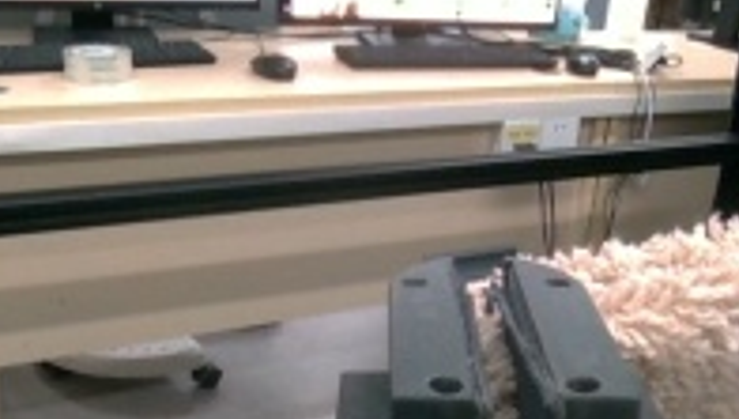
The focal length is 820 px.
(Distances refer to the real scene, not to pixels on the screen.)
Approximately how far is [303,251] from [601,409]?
4.568 ft

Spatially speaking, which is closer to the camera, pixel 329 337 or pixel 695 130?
pixel 695 130

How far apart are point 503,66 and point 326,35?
0.39 meters

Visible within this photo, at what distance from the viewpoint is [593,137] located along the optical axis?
5.235 ft

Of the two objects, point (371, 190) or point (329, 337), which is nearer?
point (371, 190)

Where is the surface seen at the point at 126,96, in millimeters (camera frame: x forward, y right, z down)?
(1258, -363, -167)

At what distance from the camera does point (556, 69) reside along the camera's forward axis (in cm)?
164.0

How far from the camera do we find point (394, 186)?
1071 mm

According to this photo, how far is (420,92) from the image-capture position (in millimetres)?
1429

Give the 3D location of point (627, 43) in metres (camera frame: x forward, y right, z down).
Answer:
(1.959, 0.612, -0.390)

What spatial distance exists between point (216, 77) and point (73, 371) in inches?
33.22

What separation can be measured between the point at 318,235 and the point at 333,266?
0.07 meters

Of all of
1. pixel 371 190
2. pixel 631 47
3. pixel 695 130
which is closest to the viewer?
pixel 371 190

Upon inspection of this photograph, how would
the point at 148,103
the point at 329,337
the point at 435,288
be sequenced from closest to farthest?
the point at 435,288, the point at 148,103, the point at 329,337

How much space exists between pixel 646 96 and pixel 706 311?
155.3cm

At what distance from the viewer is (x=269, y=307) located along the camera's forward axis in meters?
1.47

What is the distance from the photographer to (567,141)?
61.77 inches

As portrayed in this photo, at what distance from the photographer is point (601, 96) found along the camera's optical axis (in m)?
1.55

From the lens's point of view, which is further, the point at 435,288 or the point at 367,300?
the point at 367,300

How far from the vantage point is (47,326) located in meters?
1.31

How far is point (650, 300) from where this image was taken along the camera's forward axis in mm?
136

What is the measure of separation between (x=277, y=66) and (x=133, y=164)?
324 mm

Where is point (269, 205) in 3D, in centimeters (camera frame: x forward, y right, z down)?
(100.8, -12.1, -0.3)
